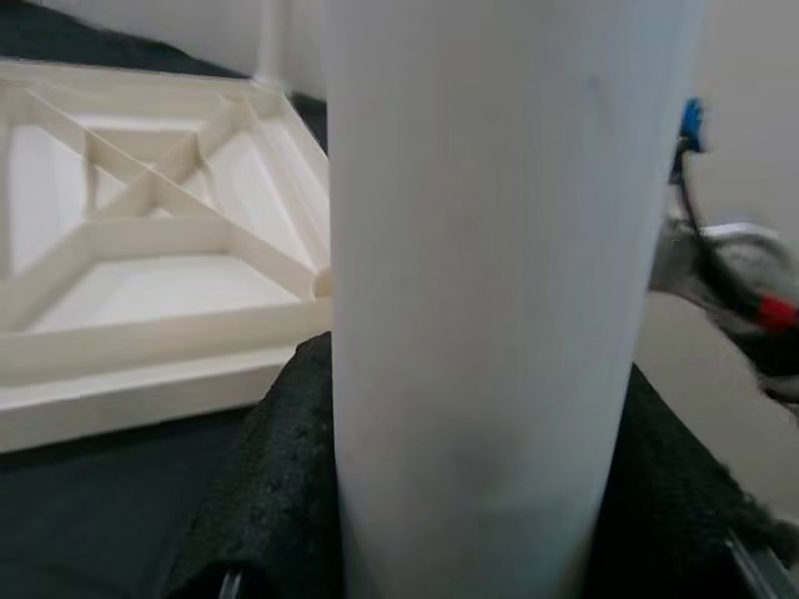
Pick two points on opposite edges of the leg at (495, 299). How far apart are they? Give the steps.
Real size ≈ 3.6 cm
Edges: (335, 299), (643, 299)
Size in the image = 643 - 335 = 308 px
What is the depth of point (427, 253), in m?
0.06
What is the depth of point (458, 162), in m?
0.05
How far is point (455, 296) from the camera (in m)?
0.05
